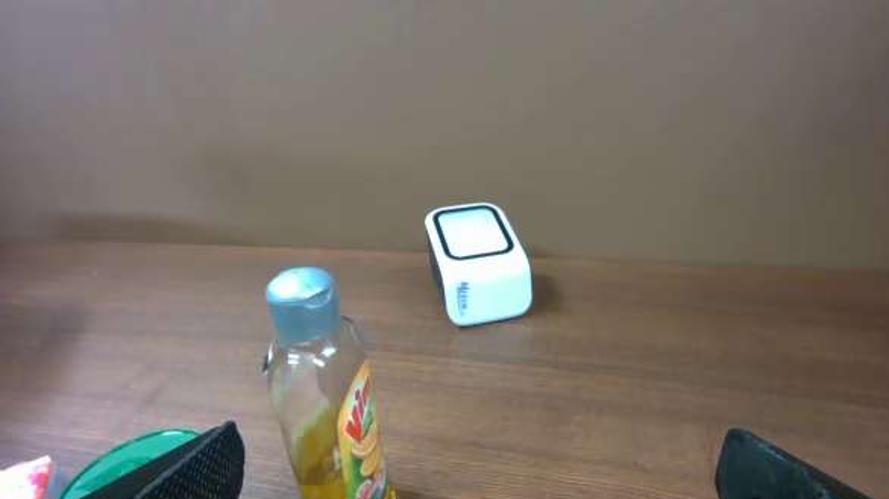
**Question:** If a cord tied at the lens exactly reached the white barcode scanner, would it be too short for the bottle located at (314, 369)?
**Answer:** no

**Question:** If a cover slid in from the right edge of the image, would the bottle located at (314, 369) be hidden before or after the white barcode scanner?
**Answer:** after

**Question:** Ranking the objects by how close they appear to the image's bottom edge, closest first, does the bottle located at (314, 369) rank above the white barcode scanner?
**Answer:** yes

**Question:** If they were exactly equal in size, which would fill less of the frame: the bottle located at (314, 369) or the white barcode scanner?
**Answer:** the white barcode scanner

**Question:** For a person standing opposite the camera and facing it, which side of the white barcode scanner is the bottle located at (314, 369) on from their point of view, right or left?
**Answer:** right

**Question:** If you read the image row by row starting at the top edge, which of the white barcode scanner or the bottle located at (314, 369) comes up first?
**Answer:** the white barcode scanner

